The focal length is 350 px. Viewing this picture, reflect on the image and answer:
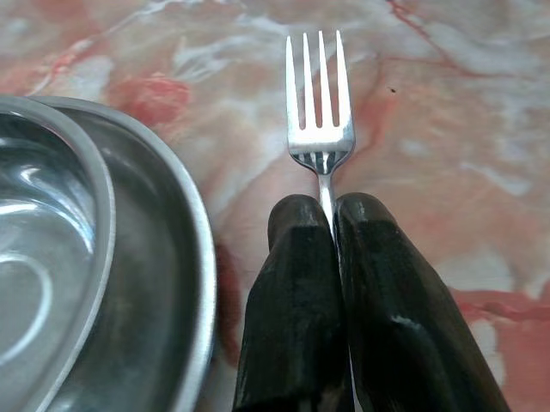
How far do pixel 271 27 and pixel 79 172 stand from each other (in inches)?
6.25

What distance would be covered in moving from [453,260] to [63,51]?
25.8cm

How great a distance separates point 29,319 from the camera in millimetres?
130

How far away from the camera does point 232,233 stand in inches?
5.98

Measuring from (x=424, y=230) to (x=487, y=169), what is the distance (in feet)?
0.154

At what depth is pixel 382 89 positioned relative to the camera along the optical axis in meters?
0.191

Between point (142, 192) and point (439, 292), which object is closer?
point (439, 292)

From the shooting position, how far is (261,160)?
171mm

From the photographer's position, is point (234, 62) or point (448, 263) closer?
point (448, 263)

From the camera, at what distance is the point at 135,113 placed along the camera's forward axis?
194 mm

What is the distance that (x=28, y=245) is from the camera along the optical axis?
143 millimetres

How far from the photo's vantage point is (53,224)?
14.8cm

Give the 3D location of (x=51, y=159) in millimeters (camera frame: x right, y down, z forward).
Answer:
(-87, -17, 136)

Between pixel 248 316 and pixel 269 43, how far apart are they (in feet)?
0.640

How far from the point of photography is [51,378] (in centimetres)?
8.0

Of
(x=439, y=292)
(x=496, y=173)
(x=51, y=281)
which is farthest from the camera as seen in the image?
(x=496, y=173)

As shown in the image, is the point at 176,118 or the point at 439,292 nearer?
the point at 439,292

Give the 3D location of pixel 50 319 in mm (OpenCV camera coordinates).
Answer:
(-83, 43, 129)

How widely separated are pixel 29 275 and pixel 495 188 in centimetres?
20.1

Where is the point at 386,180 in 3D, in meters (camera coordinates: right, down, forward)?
(0.052, -0.010, 0.162)

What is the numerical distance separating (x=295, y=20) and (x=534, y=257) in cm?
19.0

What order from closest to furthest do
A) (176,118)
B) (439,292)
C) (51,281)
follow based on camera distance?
(439,292)
(51,281)
(176,118)

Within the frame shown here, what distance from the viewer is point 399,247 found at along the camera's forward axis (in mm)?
69
